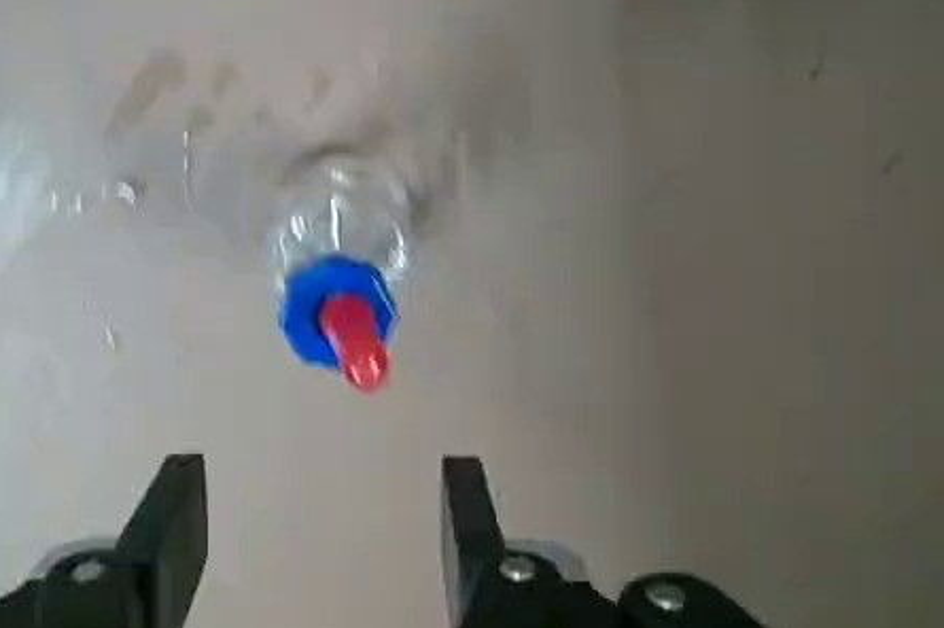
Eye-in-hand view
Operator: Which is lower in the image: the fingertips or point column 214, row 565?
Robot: point column 214, row 565
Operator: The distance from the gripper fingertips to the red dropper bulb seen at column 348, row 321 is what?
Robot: 8.7 cm
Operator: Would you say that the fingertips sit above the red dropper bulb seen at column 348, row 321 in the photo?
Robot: no
